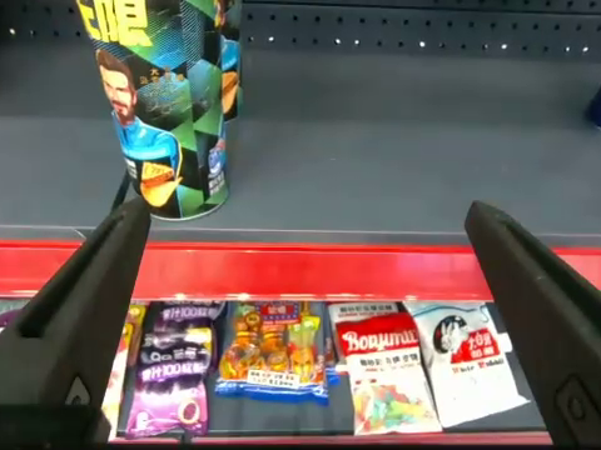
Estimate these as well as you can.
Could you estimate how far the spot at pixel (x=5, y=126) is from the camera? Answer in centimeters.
34.1 centimeters

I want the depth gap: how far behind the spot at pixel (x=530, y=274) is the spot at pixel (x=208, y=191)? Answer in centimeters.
17.0 centimeters

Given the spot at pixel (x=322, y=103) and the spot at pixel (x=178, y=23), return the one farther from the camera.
The spot at pixel (x=322, y=103)

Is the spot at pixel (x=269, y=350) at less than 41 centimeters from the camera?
No

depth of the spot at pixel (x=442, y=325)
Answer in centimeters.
66.2 centimeters

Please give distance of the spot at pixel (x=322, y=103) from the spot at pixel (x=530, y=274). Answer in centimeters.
33.4 centimeters

